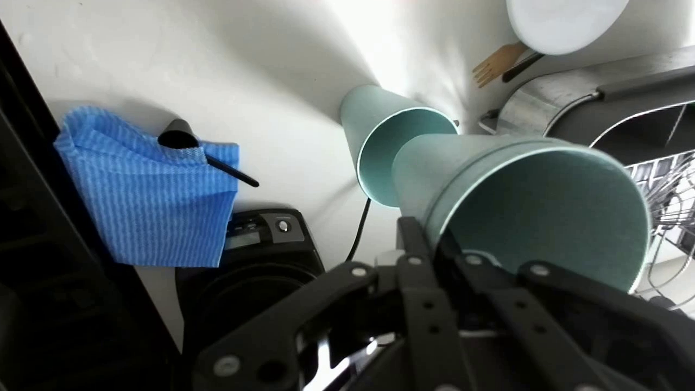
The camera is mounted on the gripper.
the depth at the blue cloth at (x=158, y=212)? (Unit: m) 0.411 metres
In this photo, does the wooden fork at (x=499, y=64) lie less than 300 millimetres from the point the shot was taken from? no
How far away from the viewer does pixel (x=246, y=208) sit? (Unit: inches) 17.6 inches
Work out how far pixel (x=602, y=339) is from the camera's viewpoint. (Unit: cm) 10.3 centimetres
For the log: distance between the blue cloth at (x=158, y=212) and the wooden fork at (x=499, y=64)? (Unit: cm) 39.7 centimetres
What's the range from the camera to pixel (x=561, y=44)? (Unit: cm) 40.2 centimetres
